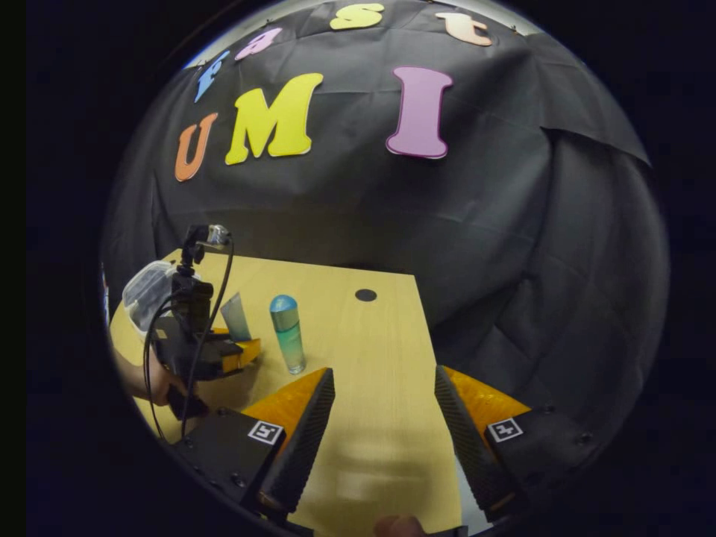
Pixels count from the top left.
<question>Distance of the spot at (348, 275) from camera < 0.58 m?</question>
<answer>no</answer>
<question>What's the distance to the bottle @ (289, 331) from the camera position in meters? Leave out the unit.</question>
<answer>0.324</answer>
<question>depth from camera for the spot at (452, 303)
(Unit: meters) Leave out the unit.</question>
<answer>0.819</answer>
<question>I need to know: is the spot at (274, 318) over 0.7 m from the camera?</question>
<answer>no</answer>
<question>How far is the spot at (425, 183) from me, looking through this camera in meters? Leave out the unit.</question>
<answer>0.641</answer>
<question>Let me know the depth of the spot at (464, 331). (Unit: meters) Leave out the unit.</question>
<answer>0.890</answer>
